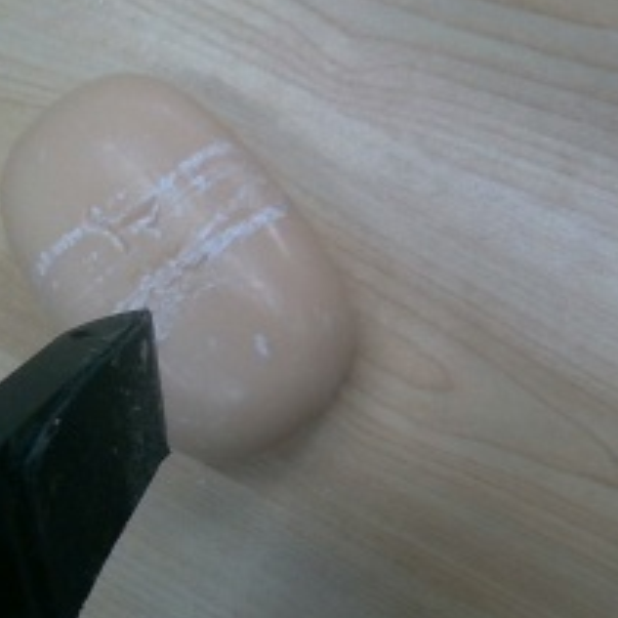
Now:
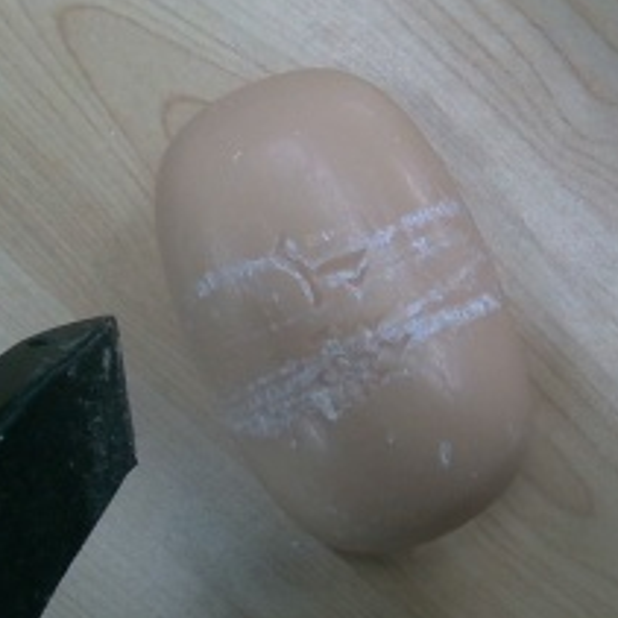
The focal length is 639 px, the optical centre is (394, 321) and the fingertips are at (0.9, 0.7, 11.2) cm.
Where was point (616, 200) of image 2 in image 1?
[395, 113]
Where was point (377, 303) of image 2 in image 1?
[174, 236]
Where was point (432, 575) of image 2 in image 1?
[324, 479]
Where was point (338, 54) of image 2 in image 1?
[139, 68]
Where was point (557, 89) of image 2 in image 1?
[320, 39]
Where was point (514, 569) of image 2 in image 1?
[395, 455]
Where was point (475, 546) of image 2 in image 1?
[354, 442]
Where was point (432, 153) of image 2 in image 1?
[205, 113]
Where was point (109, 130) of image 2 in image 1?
out of view
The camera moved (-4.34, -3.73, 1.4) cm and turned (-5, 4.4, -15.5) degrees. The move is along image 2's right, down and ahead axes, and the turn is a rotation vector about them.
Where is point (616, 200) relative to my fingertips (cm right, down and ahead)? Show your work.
Match in image 1: (395, 113)
Lens distortion: small
With the camera's turn undone = (395, 113) rotated by (5, -4.4, 15.5) degrees = (411, 52)
Disparity in x = 411 − 616 = -205 px
Pixels from centre = 411 − 394 = 17 px
Depth = (focal length × move right − pixels from centre × move ahead) ÷ disparity = (639 × (-4.34) − 17 × 1.4) ÷ (-205) = (-2773.26 − 23.8) ÷ (-205) = -2797.06 ÷ (-205) = 13.6 cm
Right of the camera = (x − centre x) × depth ÷ focal length = (616 − 394) × 13.6 ÷ 639 = 4.7 cm
Down from the camera = (y − centre y) × depth ÷ focal length = (200 − 321) × 13.6 ÷ 639 = -2.6 cm
From the fingertips = (right, down, depth) − fingertips = (4.7, -2.6, 13.6) − (0.9, 0.7, 11.2) = (3.8, -3.3, 2.4) cm
Would closing now pinch that exact spot? no
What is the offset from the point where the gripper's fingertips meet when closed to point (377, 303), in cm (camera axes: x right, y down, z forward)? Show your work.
Match in image 1: (174, 236)
Lens distortion: small
With the camera's turn undone = (174, 236) rotated by (5, -4.4, 15.5) degrees = (153, 110)
Disparity in x = 153 − 377 = -224 px
Pixels from centre = 153 − 394 = -241 px
Depth = (focal length × move right − pixels from centre × move ahead) ÷ disparity = (639 × (-4.34) − (-241) × 1.4) ÷ (-224) = (-2773.26 − (-337.4)) ÷ (-224) = -2435.86 ÷ (-224) = 10.9 cm
Right of the camera = (x − centre x) × depth ÷ focal length = (377 − 394) × 10.9 ÷ 639 = -0.3 cm
Down from the camera = (y − centre y) × depth ÷ focal length = (303 − 321) × 10.9 ÷ 639 = -0.3 cm
From the fingertips = (right, down, depth) − fingertips = (-0.3, -0.3, 10.9) − (0.9, 0.7, 11.2) = (-1.2, -1.0, -0.3) cm
Would closing now pinch that exact spot? maybe
